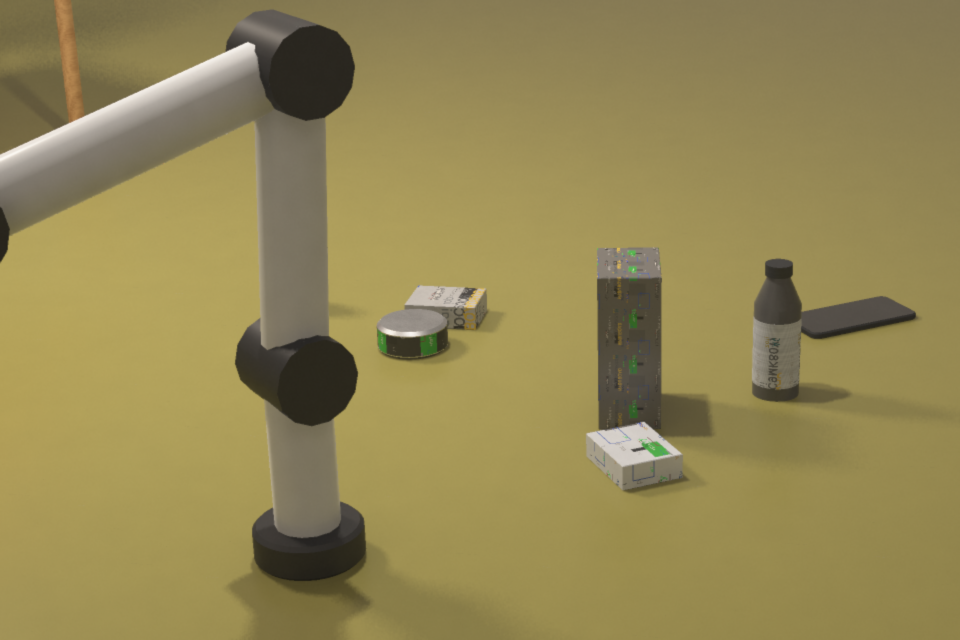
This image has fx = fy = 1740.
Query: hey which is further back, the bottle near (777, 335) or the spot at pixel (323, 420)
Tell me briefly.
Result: My answer is the bottle near (777, 335).
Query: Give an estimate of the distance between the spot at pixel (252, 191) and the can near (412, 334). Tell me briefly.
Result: They're about 0.77 m apart.
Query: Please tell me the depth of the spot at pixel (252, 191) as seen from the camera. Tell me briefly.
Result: Roughly 2.74 m from the viewpoint.
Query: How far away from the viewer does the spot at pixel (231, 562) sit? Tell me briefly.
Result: Its depth is about 1.62 m.
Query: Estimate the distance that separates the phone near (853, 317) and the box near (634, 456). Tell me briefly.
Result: Straight line: 0.51 m.
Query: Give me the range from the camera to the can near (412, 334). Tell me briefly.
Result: Estimated at 2.06 m.
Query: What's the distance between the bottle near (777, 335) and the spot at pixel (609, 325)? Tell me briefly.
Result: About 0.20 m apart.
